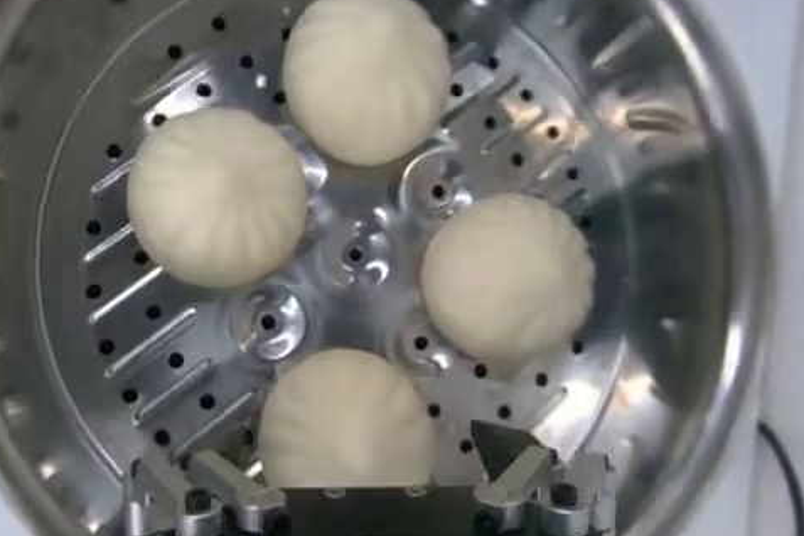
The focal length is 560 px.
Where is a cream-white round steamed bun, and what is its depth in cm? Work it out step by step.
Position in the image: (218, 181)
Edge pixels: (216, 108), (216, 287)
Size in the image = 287 - 108 = 179 px
Real size: about 7.1 cm
Distance from the camera = focal length * real size / size in the image = 560 * 7.1 / 179 = 22.2 cm
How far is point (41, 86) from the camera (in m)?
0.215
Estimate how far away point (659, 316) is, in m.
0.234
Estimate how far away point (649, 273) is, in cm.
24.3
